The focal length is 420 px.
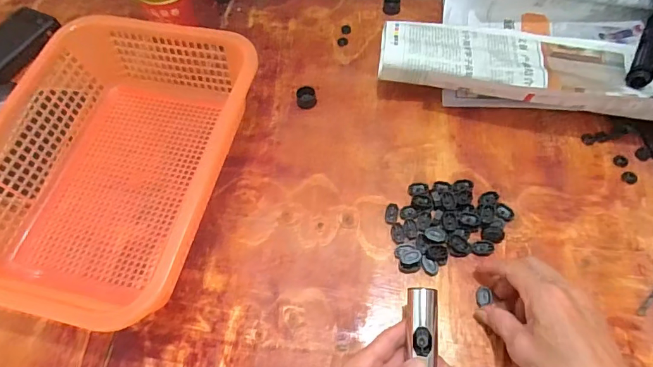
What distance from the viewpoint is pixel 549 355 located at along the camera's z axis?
0.322m

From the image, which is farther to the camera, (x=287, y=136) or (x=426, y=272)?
(x=287, y=136)

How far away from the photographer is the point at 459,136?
50.4 cm

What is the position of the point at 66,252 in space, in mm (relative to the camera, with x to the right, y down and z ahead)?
(-285, 76, 464)

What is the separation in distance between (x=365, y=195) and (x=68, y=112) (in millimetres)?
371

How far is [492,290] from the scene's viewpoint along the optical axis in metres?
0.412

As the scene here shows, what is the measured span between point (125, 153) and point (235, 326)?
0.256 metres

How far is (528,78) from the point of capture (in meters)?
0.488

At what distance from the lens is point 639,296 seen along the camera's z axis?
1.334 feet

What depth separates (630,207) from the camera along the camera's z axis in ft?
1.469

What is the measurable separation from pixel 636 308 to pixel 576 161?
0.164 m

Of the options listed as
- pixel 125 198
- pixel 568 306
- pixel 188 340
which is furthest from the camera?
pixel 125 198

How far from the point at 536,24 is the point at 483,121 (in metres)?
0.166

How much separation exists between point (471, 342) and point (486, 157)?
206 mm

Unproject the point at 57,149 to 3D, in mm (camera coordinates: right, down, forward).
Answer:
(-318, -40, 500)

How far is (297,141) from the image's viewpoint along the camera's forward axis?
0.516 meters

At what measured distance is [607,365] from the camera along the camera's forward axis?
31.1 centimetres

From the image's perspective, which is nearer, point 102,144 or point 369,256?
point 369,256

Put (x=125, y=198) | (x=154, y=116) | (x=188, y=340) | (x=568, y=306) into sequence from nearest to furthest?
(x=568, y=306) → (x=188, y=340) → (x=125, y=198) → (x=154, y=116)

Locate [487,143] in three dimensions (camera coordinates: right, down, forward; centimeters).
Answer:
(18.9, -4.6, 49.7)

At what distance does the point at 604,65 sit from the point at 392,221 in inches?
12.76

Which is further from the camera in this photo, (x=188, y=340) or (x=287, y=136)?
(x=287, y=136)

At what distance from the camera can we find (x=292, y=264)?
447 millimetres
